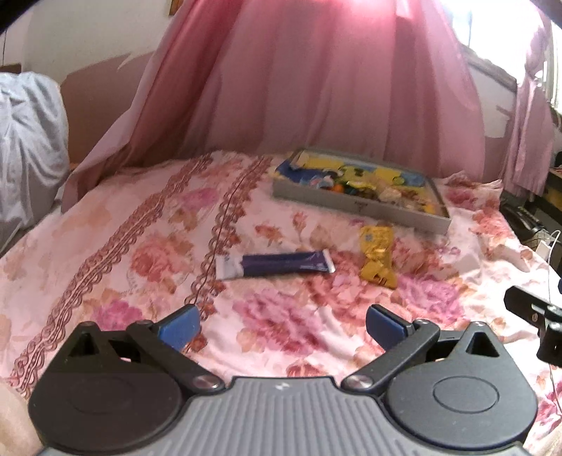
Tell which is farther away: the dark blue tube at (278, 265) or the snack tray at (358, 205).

The snack tray

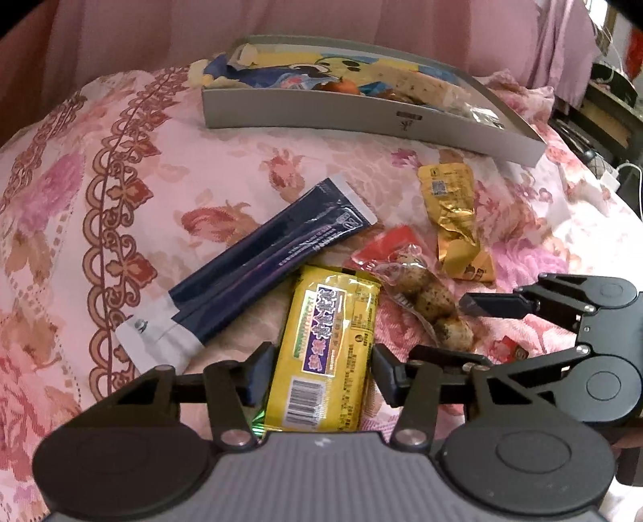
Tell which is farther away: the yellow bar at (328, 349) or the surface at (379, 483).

The yellow bar at (328, 349)

